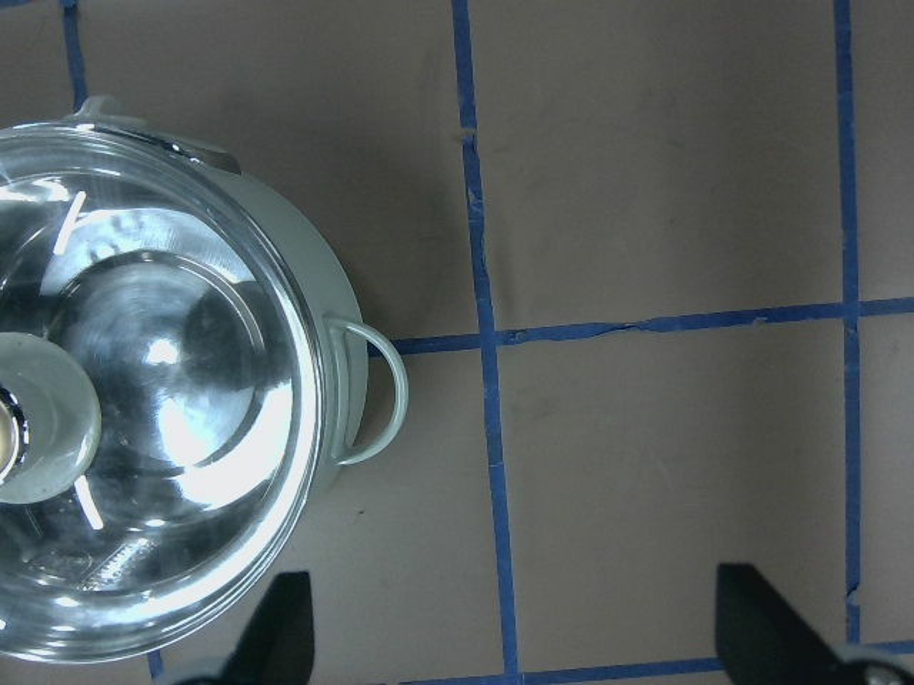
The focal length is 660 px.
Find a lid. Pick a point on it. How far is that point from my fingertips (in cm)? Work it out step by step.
Where the fingertips would meet: pixel (508, 581), depth ≈ 16.0 cm
Lid: pixel (160, 381), depth ≈ 39.8 cm
Forward = object depth - fingertip depth = 39.8 - 16.0 = 23.8 cm
Right of the fingertips ≈ -19.1 cm
Down from the fingertips ≈ -3.4 cm
Straight-line distance = sqrt(forward^2 + right^2 + down^2) = sqrt(23.8^2 + (-19.1)^2 + (-3.4)^2) = 30.7 cm
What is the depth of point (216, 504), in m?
0.383
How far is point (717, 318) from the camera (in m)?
0.427
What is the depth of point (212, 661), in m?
0.456
